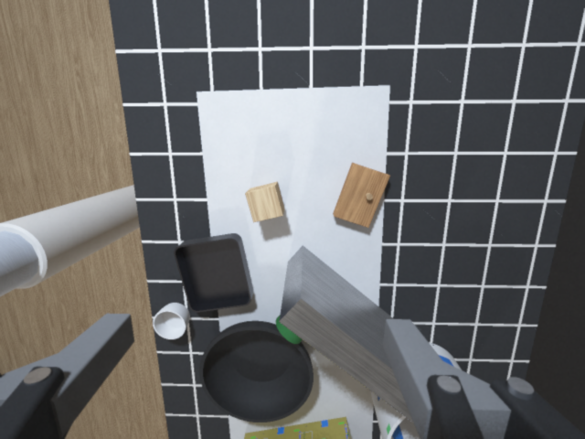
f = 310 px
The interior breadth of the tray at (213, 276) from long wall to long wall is 0.079 m.
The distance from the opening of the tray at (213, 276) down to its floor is 0.019 m.
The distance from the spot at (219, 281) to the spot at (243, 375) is 0.151 m.
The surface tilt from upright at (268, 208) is 90 degrees.
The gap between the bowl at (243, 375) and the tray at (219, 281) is 0.020 m.
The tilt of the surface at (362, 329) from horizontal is 90 degrees.
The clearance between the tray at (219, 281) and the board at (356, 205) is 0.120 m.
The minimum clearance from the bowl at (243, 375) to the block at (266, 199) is 0.132 m.
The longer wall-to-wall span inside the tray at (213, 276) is 0.089 m.
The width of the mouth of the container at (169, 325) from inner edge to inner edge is 0.040 m.
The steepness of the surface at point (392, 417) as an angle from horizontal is 89 degrees.
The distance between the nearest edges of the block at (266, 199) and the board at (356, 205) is 0.059 m.
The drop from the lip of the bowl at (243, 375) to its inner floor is 0.038 m.
